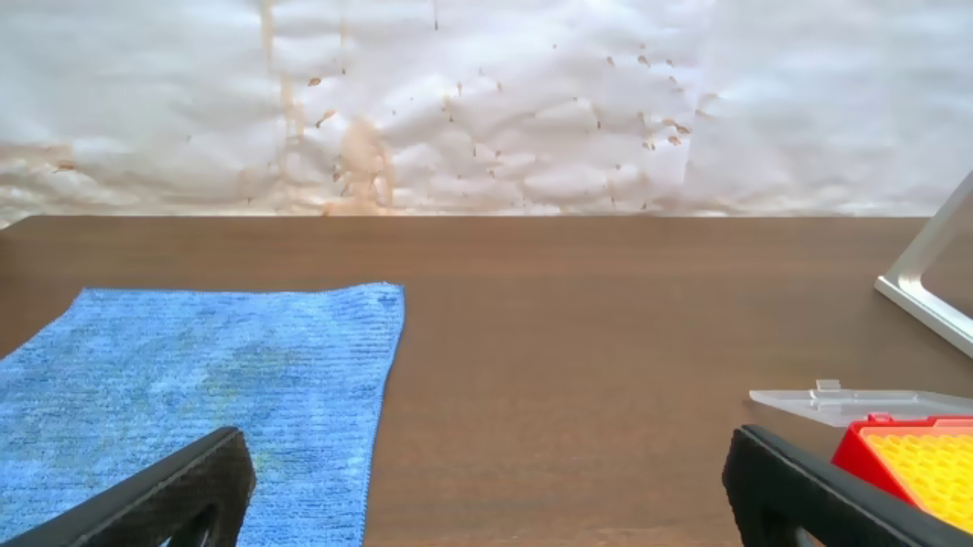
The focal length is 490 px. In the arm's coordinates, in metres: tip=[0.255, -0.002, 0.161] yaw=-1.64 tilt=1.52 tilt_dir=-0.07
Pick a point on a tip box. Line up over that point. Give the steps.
Tip box: pixel (911, 456)
Going straight down, the gripper lands: below the picture
Offset right in the picture ≈ 0.205 m
Offset up in the picture ≈ 0.108 m
Picture right, in the arm's axes = (cos(yaw), sin(yaw)) = (cos(-1.64), sin(-1.64)) = (-0.069, -0.998)
Picture up, in the arm's axes = (-sin(yaw), cos(yaw)) = (0.998, -0.069)
Move = offset right × picture right + offset up × picture up = 0.205 × (-0.069, -0.998) + 0.108 × (0.998, -0.069) = (0.094, -0.212) m
New position = tip + move = (0.255, -0.002) + (0.094, -0.212) = (0.349, -0.214) m
Distance to move = √(0.094² + (-0.212)²) = 0.232 m
Already lined up (within 0.02 m)? 0.232 ≥ 0.02, so no
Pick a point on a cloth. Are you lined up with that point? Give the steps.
Cloth: pixel (198, 403)
Going straight down, the gripper lands: below the picture
Offset right in the picture ≈ -0.196 m
Offset up in the picture ≈ 0.170 m
Picture right, in the arm's axes = (cos(yaw), sin(yaw)) = (cos(-1.64), sin(-1.64)) = (-0.069, -0.998)
Picture up, in the arm's axes = (-sin(yaw), cos(yaw)) = (0.998, -0.069)
Move = offset right × picture right + offset up × picture up = -0.196 × (-0.069, -0.998) + 0.170 × (0.998, -0.069) = (0.183, 0.184) m
New position = tip + move = (0.255, -0.002) + (0.183, 0.184) = (0.438, 0.182) m
Distance to move = √(0.183² + 0.184²) = 0.260 m
Lined up (within 0.02 m)? 0.260 ≥ 0.02, so no
